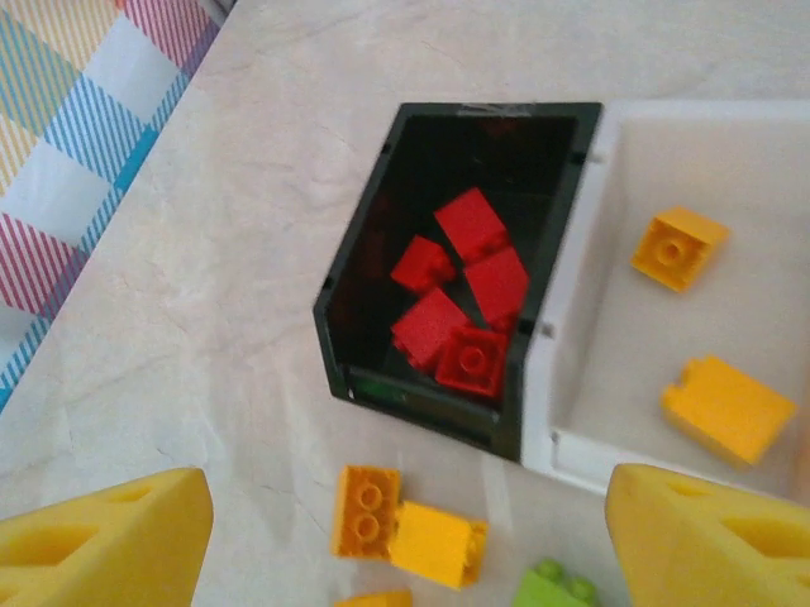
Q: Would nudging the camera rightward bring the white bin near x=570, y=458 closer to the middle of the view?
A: yes
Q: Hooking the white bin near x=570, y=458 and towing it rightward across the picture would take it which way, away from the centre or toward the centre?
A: away from the centre
